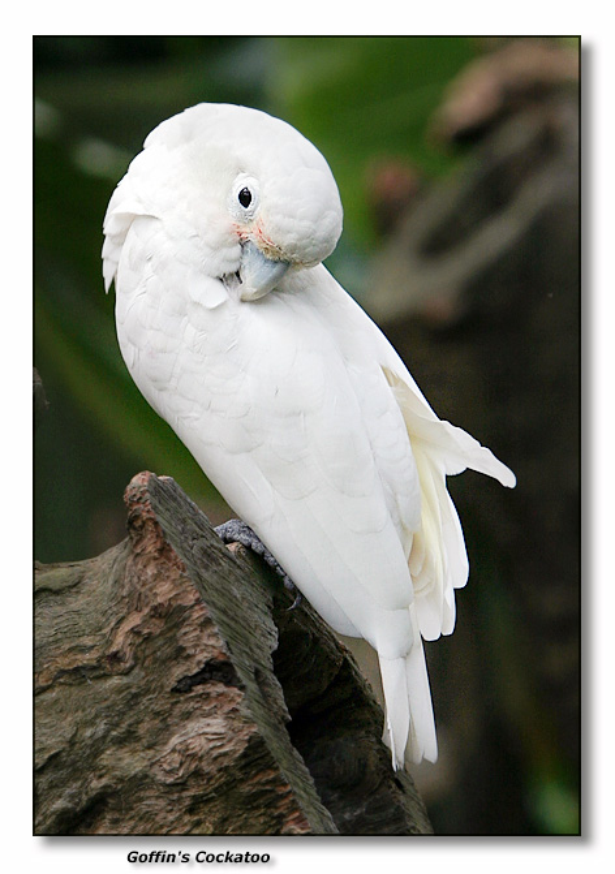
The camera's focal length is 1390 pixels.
What's the distance to the white cockatoo at pixel column 291, row 386 from the camera position?
=> About 559 mm
How long is the white cockatoo at pixel column 291, row 386 in reality?
=> About 280 mm
